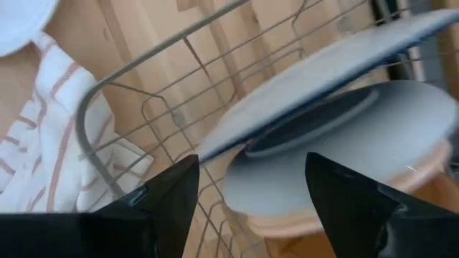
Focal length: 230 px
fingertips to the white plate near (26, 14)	0.26 meters to the left, then 0.09 meters up, then 0.21 meters forward
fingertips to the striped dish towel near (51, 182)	0.19 meters to the left, then 0.08 meters down, then 0.10 meters forward
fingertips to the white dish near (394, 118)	0.09 meters to the right, then 0.01 meters up, then 0.04 meters forward
